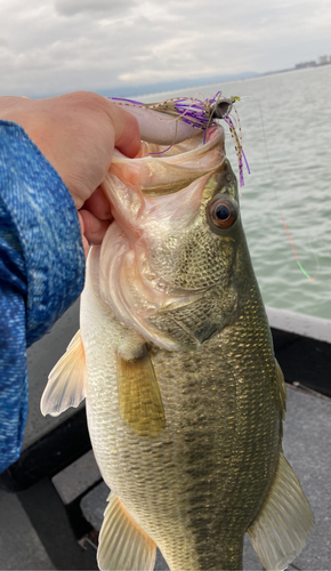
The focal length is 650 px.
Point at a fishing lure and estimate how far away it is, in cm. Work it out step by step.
Pixel: (200, 117)
Opposite edges: (109, 97), (241, 134)
Size in the image = sqrt((241 - 109)^2 + (134 - 97)^2) = 137 px
True size: about 9.0 cm
Depth = focal length * true size / size in the image = 650 * 9.0 / 137 = 42.7 cm
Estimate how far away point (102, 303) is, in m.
0.457
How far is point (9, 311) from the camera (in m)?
0.296
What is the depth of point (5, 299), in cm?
29.6
